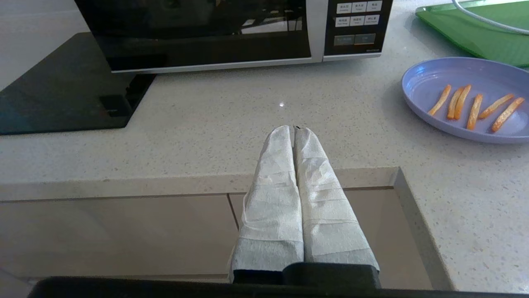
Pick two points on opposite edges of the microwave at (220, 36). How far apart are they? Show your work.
Physical span ≈ 48.4 cm
Opposite edges: (94, 36), (384, 36)
Span in pixels = 384 − 94 = 290 px
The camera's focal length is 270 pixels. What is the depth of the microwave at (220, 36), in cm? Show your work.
Depth = focal length × physical span / span in pixels = 270 × 48.4 / 290 = 45.1 cm
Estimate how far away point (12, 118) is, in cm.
44.2
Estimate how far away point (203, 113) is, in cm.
42.4
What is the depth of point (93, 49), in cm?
59.4
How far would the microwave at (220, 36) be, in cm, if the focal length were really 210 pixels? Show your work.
Depth = focal length × physical span / span in pixels = 210 × 48.4 / 290 = 35.0 cm
